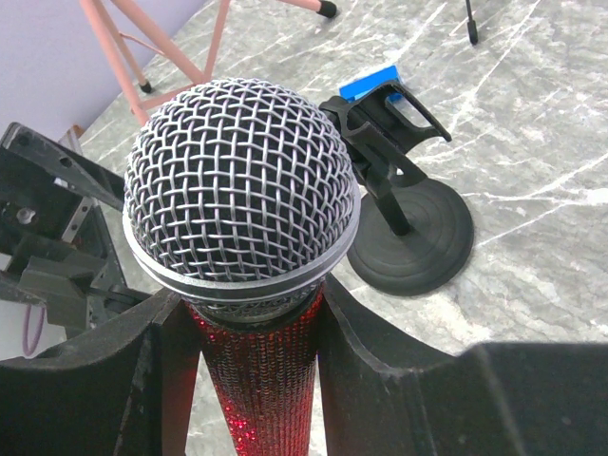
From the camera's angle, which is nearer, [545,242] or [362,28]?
[545,242]

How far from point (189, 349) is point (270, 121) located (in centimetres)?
7.2

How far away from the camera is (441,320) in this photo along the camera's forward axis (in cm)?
34.9

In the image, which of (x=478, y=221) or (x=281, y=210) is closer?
(x=281, y=210)

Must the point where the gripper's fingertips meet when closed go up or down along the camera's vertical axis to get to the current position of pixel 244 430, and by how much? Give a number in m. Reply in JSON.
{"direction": "down", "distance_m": 0.057}

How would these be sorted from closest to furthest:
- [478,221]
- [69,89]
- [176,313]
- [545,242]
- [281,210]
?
1. [281,210]
2. [176,313]
3. [545,242]
4. [478,221]
5. [69,89]

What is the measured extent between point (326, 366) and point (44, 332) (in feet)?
2.093

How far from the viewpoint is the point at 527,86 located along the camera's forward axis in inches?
15.73

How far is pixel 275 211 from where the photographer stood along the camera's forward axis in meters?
0.078

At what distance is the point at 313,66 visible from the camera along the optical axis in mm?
552

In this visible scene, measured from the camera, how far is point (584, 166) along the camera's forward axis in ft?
1.141

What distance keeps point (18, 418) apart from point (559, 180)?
396mm

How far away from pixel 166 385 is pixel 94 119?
2.933ft

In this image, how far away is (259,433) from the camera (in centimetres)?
15.0

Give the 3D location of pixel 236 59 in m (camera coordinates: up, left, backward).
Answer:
(0.268, 0.109, -0.647)

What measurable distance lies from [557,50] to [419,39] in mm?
144

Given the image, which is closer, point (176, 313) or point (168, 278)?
point (168, 278)

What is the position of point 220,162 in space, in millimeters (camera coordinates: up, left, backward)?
(12, 16, -76)

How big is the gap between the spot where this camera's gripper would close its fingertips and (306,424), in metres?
0.063

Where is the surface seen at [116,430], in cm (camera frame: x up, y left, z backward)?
(-3.4, 3.1, -6.6)

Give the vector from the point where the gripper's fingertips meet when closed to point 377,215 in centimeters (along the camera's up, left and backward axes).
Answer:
(3.0, -8.5, -24.8)

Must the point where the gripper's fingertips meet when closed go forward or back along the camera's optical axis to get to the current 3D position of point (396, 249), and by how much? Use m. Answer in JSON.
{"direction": "forward", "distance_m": 0.227}

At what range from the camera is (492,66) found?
1.400 ft

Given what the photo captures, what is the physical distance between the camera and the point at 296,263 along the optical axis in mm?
84

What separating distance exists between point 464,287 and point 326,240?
0.980 feet

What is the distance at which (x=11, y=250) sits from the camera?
336 mm

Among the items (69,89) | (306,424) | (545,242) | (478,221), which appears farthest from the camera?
(69,89)
